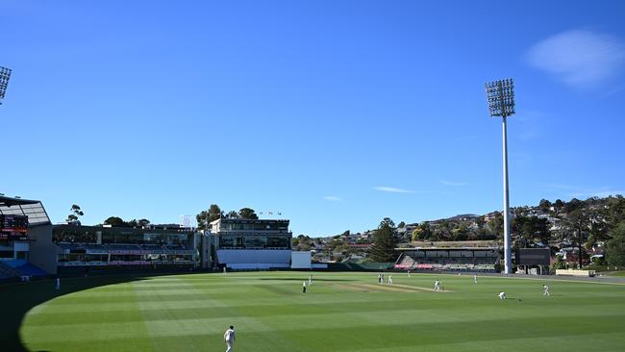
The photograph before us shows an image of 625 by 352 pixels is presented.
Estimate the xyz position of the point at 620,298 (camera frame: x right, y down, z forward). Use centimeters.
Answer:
(2749, 1093, 4534)

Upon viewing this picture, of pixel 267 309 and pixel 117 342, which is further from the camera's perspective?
pixel 267 309

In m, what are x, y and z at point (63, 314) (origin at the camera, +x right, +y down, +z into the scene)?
(-16.09, 8.99, 32.91)

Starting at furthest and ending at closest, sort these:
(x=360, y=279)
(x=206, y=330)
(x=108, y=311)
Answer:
(x=360, y=279) > (x=108, y=311) > (x=206, y=330)

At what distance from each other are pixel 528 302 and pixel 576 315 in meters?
8.60

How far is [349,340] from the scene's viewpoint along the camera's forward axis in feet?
79.5

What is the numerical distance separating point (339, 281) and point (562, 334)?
46741 millimetres

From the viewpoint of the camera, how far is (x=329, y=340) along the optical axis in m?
24.3

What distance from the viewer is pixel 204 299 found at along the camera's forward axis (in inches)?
1729

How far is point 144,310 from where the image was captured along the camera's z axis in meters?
35.8

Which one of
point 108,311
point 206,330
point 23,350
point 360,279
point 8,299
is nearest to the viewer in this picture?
point 23,350

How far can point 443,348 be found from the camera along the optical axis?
22469mm

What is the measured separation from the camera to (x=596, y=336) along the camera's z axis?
25578 millimetres

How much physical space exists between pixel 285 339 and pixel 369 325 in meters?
6.15

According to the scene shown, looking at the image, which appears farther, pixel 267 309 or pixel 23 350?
pixel 267 309

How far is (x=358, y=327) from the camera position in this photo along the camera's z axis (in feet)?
92.4

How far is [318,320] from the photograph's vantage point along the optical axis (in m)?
30.9

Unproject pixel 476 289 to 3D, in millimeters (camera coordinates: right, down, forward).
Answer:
(17948, 12474, 55656)

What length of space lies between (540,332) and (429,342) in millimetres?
7172

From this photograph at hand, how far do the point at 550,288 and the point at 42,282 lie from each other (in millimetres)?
63397

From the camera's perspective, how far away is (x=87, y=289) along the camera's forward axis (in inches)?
2160

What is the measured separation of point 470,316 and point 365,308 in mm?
7744

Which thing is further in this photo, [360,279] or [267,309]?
[360,279]
